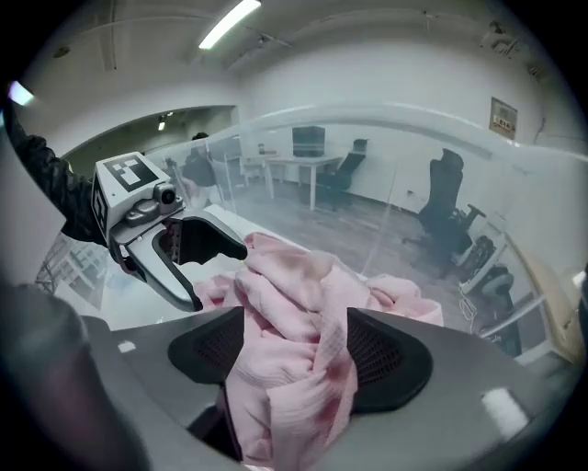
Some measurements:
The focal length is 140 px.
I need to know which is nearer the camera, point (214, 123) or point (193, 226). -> Looks like point (193, 226).
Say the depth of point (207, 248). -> About 7.1in.
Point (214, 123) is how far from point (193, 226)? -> I get 228.0in.
